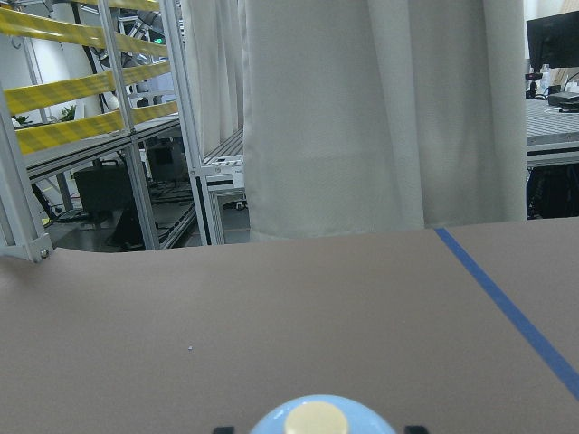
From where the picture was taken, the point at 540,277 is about 29 centimetres away.
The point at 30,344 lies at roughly 28 centimetres from the camera.
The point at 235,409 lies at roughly 21 centimetres from the camera.
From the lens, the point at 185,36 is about 107 centimetres away.
